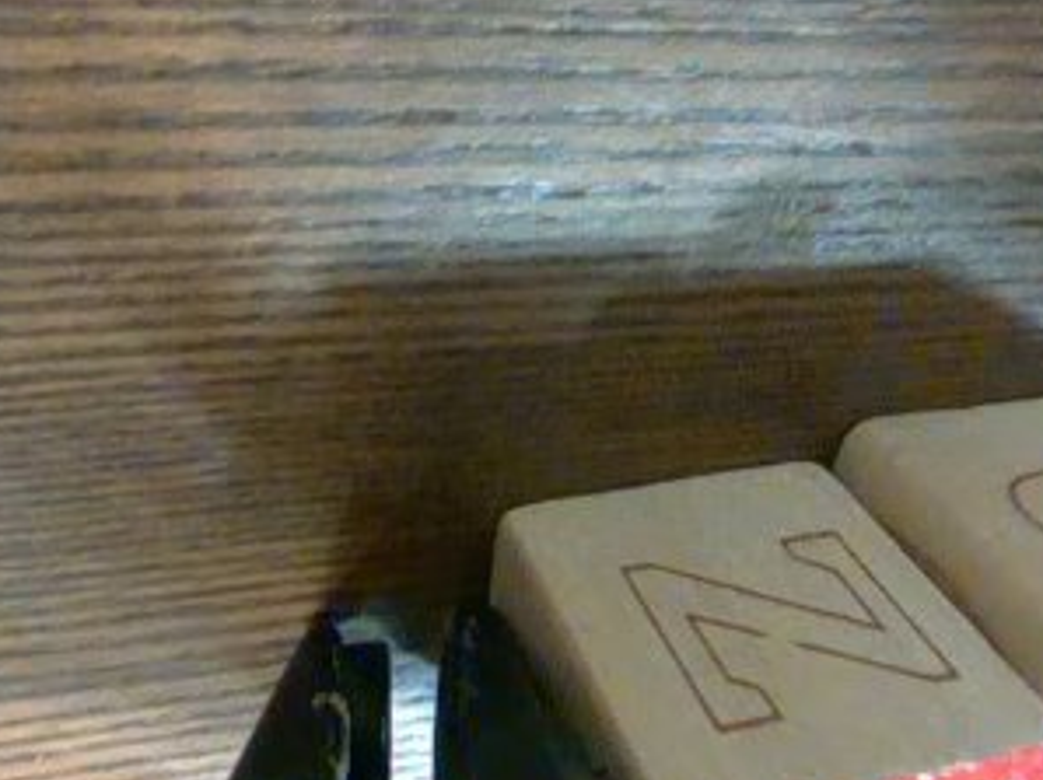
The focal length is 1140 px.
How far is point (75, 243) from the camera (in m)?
0.073
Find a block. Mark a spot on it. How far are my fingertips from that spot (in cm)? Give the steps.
Where the fingertips would meet: pixel (356, 688), depth ≈ 9.5 cm
Block: pixel (824, 767), depth ≈ 6.9 cm
Forward = object depth - fingertip depth = 6.9 - 9.5 = -2.6 cm
Right of the fingertips ≈ 2.9 cm
Down from the fingertips ≈ -0.4 cm
Distance = √(forward² + right² + down²) = √((-2.6)² + 2.9² + (-0.4)²) = 3.9 cm
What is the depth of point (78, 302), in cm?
7.5
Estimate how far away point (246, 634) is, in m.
0.093
